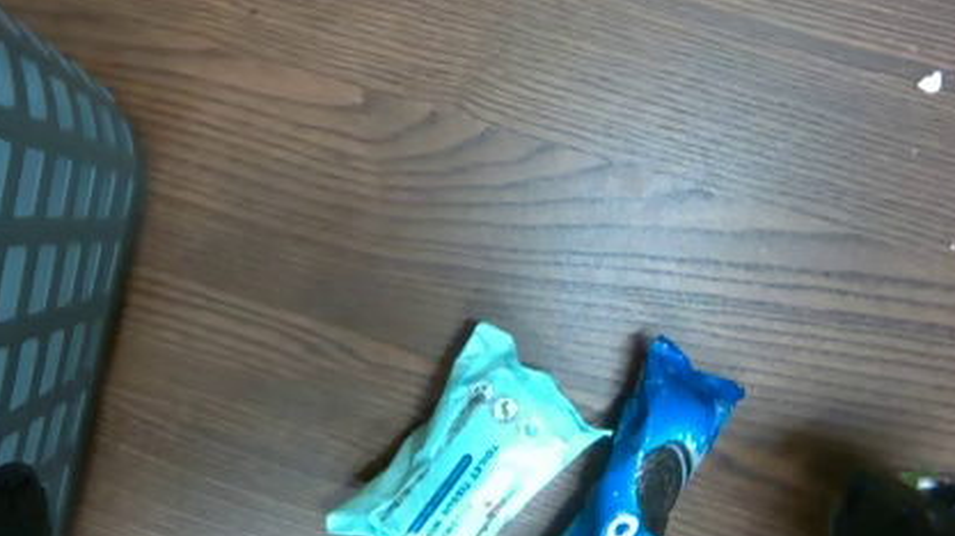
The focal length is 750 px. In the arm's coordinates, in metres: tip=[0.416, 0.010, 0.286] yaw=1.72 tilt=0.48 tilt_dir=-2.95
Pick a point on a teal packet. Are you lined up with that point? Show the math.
Teal packet: pixel (504, 434)
Spot straight below the gripper: (439, 321)
Error right in the picture ≈ 0.032 m
Error up in the picture ≈ -0.051 m
Picture right, in the arm's axes = (cos(yaw), sin(yaw)) = (cos(1.72), sin(1.72)) = (-0.149, 0.989)
Picture up, in the arm's axes = (-sin(yaw), cos(yaw)) = (-0.989, -0.149)
Move = error right · picture right + error up · picture up = 0.032 · (-0.149, 0.989) + (-0.051) · (-0.989, -0.149) = (0.046, 0.039) m
New position = tip + move = (0.416, 0.010) + (0.046, 0.039) = (0.462, 0.049) m
Length of the move = √(0.046² + 0.039²) = 0.060 m
Lined up (within 0.02 m)? 0.060 ≥ 0.02, so no
